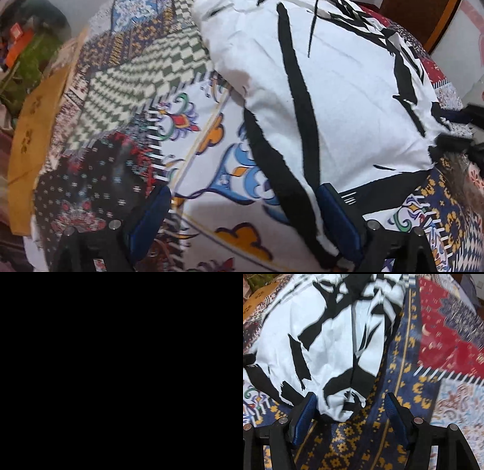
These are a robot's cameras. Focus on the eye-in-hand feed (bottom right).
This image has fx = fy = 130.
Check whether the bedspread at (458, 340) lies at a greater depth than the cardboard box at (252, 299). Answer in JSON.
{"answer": false}
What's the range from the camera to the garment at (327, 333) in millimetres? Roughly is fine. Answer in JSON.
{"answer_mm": 125}
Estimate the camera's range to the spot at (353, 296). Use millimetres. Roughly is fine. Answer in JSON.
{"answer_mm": 147}
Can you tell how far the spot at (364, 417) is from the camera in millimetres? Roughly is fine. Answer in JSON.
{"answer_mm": 131}
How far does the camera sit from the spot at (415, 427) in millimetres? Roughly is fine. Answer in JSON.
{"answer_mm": 72}
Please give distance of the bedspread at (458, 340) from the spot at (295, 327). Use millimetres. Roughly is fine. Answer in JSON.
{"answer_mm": 210}
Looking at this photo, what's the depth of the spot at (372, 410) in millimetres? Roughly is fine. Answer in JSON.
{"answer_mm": 137}
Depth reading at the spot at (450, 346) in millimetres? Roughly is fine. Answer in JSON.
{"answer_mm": 134}
